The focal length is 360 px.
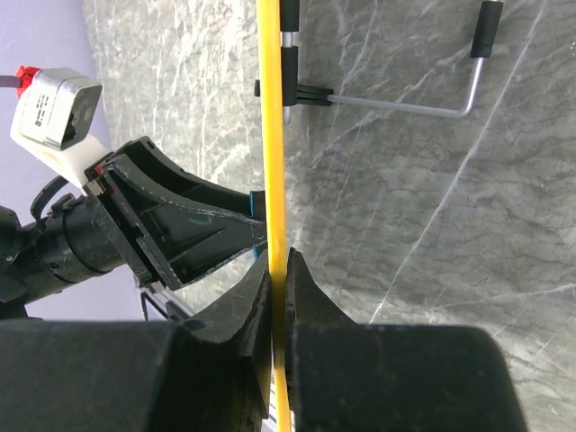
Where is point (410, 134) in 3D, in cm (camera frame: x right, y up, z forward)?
(7.8, 5.4, 23.8)

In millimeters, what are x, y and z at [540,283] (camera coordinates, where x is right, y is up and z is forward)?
(143, -41, 204)

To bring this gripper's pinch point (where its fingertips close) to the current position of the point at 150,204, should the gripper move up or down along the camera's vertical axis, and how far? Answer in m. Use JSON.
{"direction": "up", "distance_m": 0.025}

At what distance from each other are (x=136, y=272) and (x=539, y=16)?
28.1 centimetres

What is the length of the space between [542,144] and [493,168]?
27 millimetres

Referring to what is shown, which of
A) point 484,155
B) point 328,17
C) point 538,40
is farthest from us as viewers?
point 328,17

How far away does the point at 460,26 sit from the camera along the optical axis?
0.651 feet

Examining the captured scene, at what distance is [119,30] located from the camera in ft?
1.758

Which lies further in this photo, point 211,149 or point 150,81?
point 150,81

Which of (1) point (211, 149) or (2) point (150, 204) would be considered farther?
(1) point (211, 149)

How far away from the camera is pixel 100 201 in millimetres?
225

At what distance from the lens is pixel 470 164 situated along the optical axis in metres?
0.215

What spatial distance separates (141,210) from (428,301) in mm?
215

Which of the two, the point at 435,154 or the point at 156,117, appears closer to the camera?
the point at 435,154

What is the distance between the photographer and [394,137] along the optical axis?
0.247 meters

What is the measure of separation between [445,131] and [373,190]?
0.070 meters

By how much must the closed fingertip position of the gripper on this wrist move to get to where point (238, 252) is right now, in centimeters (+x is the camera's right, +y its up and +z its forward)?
(-3.8, -1.0, 11.6)

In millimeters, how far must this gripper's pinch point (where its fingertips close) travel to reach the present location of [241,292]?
54

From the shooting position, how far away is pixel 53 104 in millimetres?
205

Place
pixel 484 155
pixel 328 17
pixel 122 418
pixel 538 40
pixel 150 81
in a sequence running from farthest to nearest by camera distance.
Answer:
pixel 150 81 > pixel 328 17 > pixel 484 155 > pixel 538 40 > pixel 122 418

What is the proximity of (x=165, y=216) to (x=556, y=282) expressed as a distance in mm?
246

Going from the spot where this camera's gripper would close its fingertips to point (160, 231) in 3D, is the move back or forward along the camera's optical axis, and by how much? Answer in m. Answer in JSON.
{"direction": "forward", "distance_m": 0.099}

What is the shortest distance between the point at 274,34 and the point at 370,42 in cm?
17.4

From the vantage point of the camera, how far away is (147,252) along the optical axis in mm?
240

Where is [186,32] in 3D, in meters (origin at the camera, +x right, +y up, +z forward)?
(-0.124, 0.208, 0.401)

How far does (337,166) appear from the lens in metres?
0.293

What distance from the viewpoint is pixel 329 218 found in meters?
0.315
